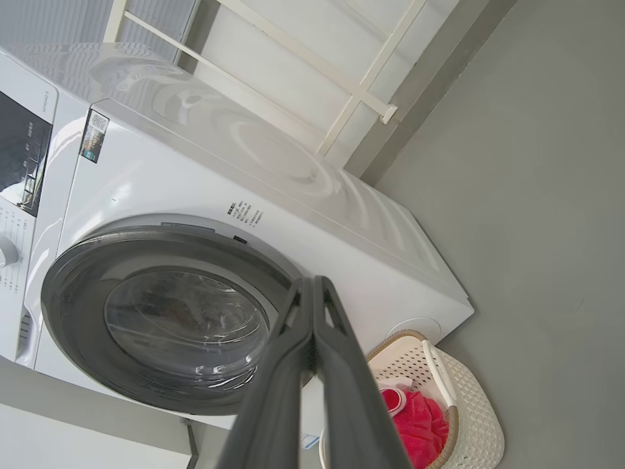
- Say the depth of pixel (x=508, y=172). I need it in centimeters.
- Somewhere near 69.6 centimeters.
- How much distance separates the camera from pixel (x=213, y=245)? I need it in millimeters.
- Pixel (x=213, y=245) sits about 426 millimeters away.
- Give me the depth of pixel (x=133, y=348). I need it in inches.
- 23.6 inches.
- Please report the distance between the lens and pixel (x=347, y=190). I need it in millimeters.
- Somewhere near 662 millimeters.
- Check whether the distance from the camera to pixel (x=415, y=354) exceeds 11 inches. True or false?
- True.
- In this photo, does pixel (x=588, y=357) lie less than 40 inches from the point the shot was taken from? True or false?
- True.
